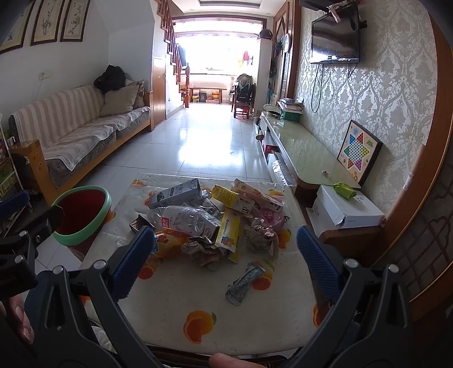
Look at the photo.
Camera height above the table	34 cm
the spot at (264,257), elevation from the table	0 cm
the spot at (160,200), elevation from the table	5 cm
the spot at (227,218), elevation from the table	5 cm
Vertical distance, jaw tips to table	24 cm
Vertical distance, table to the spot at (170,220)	7 cm
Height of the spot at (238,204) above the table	8 cm
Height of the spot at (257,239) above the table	4 cm
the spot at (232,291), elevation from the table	2 cm
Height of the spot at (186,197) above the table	6 cm
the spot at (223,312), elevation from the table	0 cm
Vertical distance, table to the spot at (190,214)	9 cm
